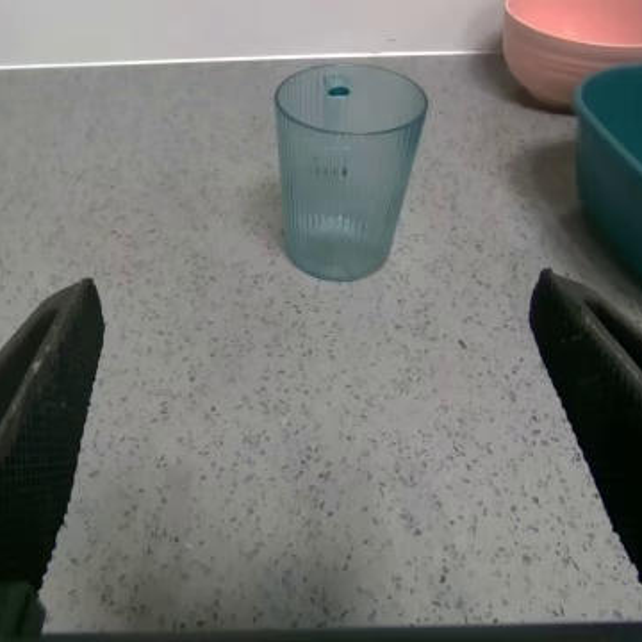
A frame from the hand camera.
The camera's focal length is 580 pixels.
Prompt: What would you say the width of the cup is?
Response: 7.3 centimeters

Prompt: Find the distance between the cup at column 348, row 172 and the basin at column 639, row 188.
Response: 16.5 centimeters

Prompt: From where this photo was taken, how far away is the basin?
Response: 31.9 centimeters

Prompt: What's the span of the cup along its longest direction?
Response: 13.2 centimeters

